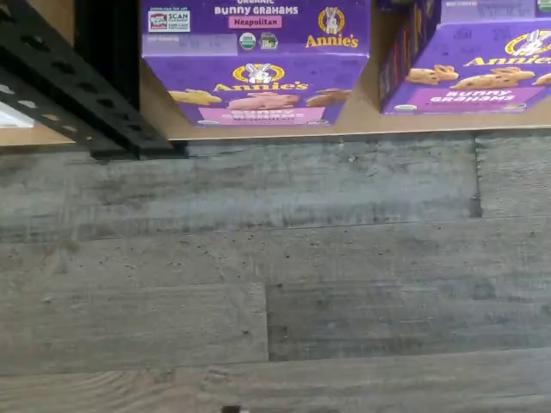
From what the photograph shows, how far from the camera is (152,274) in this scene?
1.865 feet

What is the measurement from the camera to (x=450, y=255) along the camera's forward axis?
56.5cm

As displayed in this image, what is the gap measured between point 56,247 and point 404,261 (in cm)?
38.0

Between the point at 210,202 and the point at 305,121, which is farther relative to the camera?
the point at 210,202

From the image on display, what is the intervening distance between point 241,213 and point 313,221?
0.081 metres

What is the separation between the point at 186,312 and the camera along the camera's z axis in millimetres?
564

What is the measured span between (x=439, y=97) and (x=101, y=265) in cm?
38.7

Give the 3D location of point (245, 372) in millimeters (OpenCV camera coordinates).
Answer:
(-40, 168, 557)

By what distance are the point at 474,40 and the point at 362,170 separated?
0.252m

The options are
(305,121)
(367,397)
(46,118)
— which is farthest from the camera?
(367,397)

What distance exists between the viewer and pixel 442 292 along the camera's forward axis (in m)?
0.561

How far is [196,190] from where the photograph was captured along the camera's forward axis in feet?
1.894

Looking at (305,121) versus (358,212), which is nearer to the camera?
(305,121)

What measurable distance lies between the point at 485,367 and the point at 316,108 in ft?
1.092

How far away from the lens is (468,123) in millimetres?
510

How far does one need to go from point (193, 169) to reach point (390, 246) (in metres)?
0.234

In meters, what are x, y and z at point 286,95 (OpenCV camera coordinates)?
(0.003, -0.091, 0.391)

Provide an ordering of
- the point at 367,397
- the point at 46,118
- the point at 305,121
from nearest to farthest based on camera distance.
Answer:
1. the point at 46,118
2. the point at 305,121
3. the point at 367,397

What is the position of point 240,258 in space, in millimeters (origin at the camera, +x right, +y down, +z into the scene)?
(-46, 47, 568)

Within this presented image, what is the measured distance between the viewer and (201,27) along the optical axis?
309 millimetres

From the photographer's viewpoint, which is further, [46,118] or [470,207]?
[470,207]

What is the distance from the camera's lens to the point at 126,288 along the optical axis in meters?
0.567

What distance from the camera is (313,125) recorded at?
49.9cm
